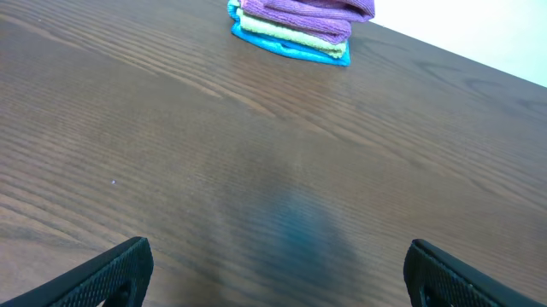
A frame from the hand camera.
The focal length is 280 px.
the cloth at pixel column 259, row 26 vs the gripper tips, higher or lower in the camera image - higher
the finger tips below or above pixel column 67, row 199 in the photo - below
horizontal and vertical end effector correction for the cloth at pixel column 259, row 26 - left by 2 centimeters / up by 6 centimeters
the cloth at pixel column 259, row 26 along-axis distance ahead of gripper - 33 centimeters
